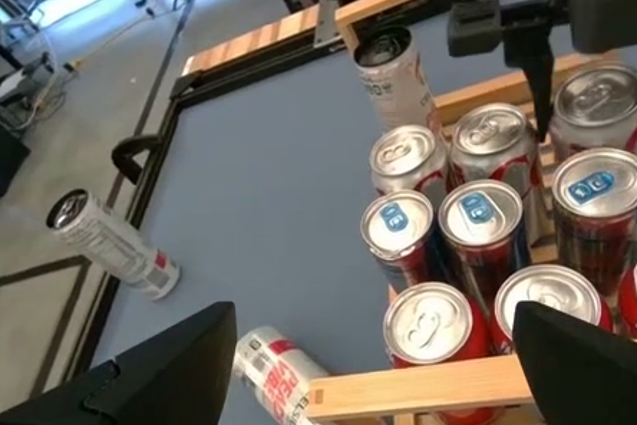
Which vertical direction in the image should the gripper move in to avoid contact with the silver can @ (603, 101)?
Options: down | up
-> down
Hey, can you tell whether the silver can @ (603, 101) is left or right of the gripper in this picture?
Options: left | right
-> right
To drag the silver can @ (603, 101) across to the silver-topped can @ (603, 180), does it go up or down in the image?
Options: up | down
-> down
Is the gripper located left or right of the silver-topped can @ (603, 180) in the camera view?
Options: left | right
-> left
